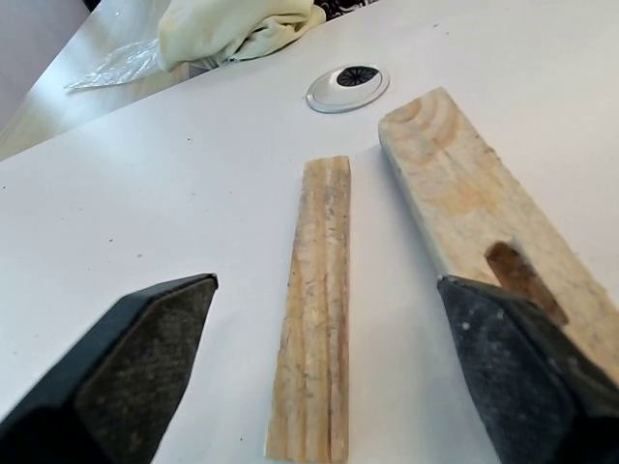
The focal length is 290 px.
Estimate the distance between the camera and the crossbar seen at (315, 301).
Roughly 11.4 cm.
distance the crossbar seen at (315, 301) and the spot at (348, 14)
Roughly 29.3 cm.
Looking at this photo, is the spot at (502, 235) or the spot at (355, 158) farther from where the picture was taken?
The spot at (355, 158).
If you stretched a string from the leg seen at (473, 232) straight to the spot at (412, 407), how long would it be?
Roughly 6.4 cm.
Any idea how far the spot at (382, 347) is from the spot at (595, 282)?
Roughly 6.9 cm.
Less than 18 cm between the lens and the leg seen at (473, 232)?
Yes.
The spot at (253, 377) is how far from the spot at (355, 158)?
Roughly 12.6 cm.
How far away from the viewer does the spot at (412, 407) sit?
Roughly 9.5 cm.
